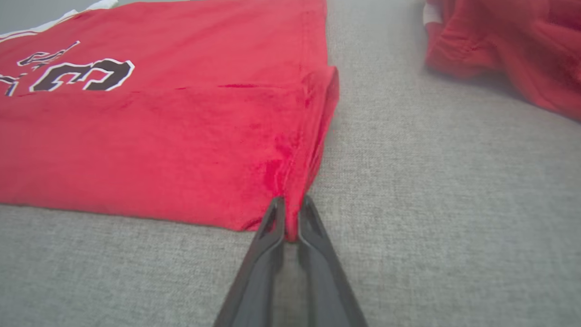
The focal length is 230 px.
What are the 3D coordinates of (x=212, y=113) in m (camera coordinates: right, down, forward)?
(-0.042, -0.027, 0.126)

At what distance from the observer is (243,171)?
10.7 cm

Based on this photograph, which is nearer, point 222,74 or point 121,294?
point 121,294

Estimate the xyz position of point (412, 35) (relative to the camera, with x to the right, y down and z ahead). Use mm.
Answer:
(89, -93, 174)

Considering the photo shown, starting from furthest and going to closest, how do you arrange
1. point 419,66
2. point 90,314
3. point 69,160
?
point 419,66 → point 69,160 → point 90,314

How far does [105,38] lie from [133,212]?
0.196 m

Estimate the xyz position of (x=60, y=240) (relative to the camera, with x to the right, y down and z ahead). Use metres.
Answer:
(-0.107, 0.035, 0.099)

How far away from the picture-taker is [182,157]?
4.50 inches

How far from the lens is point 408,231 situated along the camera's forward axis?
0.289 feet

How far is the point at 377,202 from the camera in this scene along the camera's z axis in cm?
9.6

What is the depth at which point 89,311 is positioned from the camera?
0.082 metres

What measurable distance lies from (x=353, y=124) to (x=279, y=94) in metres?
0.043

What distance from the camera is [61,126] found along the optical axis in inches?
5.24

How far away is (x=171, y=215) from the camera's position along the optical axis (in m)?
0.099

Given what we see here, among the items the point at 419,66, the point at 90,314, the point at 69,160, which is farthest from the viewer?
the point at 419,66

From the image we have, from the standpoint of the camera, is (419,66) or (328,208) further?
(419,66)

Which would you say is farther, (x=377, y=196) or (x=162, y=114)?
(x=162, y=114)

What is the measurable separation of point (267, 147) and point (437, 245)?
0.081 m

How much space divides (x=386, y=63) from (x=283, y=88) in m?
0.074

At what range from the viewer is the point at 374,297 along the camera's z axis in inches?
3.00

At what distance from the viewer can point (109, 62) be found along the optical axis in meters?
0.178

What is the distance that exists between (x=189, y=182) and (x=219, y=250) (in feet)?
0.117

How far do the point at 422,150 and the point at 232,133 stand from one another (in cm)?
9.3
